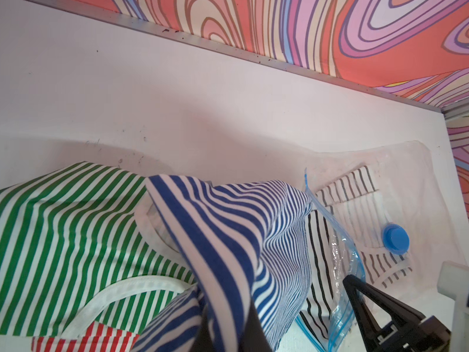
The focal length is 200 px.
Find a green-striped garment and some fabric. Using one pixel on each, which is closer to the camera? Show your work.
Green-striped garment: pixel (58, 242), depth ≈ 18.8 cm
Fabric: pixel (424, 50), depth ≈ 39.7 cm
Comparison: 18.8 < 39.7
Answer: green-striped garment
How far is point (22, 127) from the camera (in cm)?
23.7
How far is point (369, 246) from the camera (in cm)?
37.3
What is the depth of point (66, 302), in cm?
18.9
